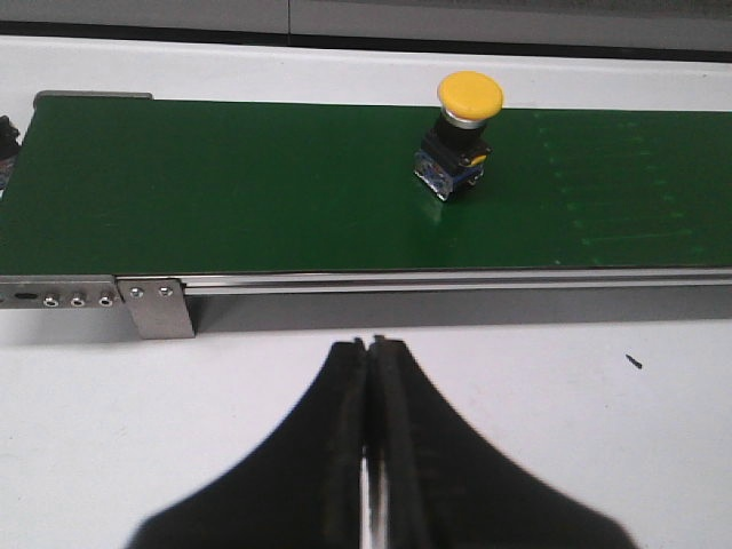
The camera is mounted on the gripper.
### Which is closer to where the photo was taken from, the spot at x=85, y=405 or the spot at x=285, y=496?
spot at x=285, y=496

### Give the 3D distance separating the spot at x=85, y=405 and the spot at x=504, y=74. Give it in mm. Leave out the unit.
468

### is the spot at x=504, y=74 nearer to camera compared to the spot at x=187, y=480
no

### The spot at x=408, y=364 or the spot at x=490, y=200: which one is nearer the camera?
spot at x=408, y=364

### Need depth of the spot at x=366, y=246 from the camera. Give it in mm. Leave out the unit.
340

